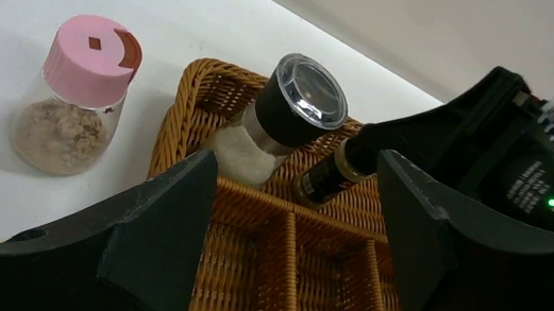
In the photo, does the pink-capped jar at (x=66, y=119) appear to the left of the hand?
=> yes
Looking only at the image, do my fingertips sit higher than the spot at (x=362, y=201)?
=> Yes.
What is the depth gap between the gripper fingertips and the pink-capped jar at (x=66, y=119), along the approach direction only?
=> That'd be 7.5 cm.
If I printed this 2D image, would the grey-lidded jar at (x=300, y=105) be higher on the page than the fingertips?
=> Yes.
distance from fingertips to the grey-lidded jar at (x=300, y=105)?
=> Around 12.4 cm, I'd say.
